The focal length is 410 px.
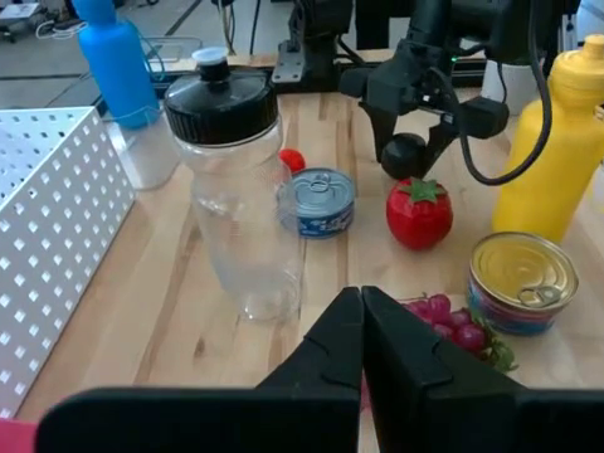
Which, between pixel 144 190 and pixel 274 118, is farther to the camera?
pixel 144 190

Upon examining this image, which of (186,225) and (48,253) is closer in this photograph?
(48,253)

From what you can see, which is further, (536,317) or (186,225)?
(186,225)

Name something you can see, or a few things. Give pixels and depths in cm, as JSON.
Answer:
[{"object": "black lid", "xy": [222, 106], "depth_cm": 22.7}, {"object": "dark round fruit", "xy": [403, 154], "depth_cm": 46.4}]

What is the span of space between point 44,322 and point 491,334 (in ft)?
1.19

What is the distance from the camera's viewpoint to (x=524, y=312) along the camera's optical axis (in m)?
0.30

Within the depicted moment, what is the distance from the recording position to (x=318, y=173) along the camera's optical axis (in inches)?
18.37

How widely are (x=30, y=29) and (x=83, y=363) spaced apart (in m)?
4.61

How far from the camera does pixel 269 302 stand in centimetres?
34.8

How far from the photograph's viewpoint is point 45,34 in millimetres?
3721

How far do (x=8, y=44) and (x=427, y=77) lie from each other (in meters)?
4.45

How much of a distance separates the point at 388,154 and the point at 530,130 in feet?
0.57

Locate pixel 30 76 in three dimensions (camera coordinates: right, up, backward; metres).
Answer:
(-1.998, 1.111, -3.108)

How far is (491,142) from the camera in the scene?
539 mm

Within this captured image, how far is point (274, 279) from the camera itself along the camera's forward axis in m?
0.33

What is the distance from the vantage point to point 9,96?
9.457 feet

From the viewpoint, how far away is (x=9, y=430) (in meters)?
0.26

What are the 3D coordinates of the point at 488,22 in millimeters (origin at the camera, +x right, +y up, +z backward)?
(161, 176, -341)
